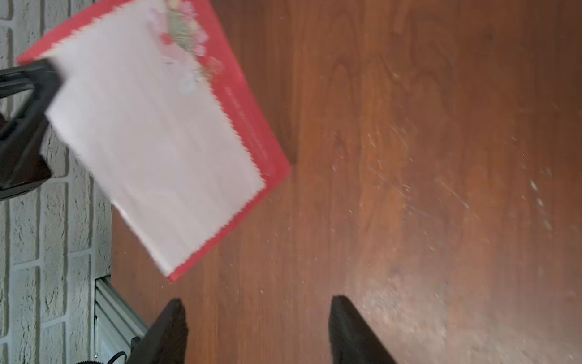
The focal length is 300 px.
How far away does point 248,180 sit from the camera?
0.216m

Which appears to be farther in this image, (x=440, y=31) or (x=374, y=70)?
(x=374, y=70)

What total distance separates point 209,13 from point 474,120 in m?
0.175

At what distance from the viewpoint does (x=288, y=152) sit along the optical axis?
0.904 ft

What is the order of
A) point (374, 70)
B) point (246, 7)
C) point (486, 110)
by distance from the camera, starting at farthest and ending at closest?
point (246, 7) > point (374, 70) > point (486, 110)

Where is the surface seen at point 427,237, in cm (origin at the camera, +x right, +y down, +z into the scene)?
(8.5, 3.1, 21.0)

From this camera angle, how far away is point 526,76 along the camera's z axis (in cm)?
16.9

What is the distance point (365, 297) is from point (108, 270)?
0.633 metres

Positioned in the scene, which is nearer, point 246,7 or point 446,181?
point 446,181

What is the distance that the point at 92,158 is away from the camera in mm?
169

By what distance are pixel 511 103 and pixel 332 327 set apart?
0.153 meters

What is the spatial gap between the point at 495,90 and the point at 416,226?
0.089m

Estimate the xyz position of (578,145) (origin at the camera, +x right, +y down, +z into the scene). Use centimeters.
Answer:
(13.8, -1.8, 16.2)

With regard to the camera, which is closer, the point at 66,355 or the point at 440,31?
the point at 440,31

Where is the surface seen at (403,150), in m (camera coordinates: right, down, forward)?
(0.074, -0.021, 0.213)

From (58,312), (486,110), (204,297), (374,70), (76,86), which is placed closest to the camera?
(76,86)

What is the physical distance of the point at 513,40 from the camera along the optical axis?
171 millimetres

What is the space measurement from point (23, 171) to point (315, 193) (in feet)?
0.683

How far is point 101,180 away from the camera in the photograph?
174 millimetres

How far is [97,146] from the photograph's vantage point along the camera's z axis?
0.552ft

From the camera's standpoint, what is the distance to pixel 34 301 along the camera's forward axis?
56.0 cm

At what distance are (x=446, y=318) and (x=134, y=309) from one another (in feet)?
1.624

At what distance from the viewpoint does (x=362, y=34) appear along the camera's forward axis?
8.73 inches
